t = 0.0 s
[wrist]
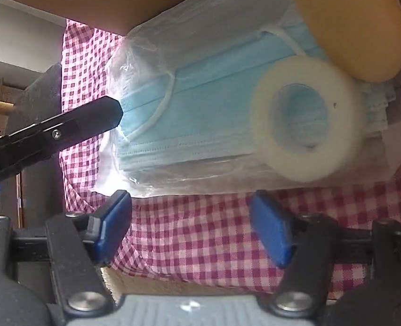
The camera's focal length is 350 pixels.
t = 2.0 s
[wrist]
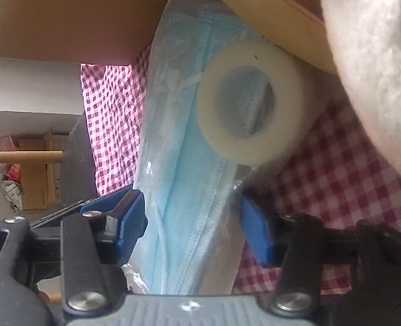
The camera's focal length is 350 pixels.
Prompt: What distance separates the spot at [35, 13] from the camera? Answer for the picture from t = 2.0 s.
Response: Approx. 20.5 cm.

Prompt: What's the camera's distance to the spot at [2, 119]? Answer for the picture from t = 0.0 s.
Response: Approx. 130.2 cm.

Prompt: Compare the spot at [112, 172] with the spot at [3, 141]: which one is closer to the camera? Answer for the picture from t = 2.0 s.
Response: The spot at [112, 172].

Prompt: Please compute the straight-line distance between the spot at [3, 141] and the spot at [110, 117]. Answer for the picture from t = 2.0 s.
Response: Approx. 131.4 cm.

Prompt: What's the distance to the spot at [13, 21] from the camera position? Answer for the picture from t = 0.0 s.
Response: Approx. 111.5 cm.

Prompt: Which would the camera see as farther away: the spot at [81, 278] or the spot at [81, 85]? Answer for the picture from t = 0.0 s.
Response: The spot at [81, 85].

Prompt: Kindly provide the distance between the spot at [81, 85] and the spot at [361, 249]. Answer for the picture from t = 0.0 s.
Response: Approx. 34.6 cm.

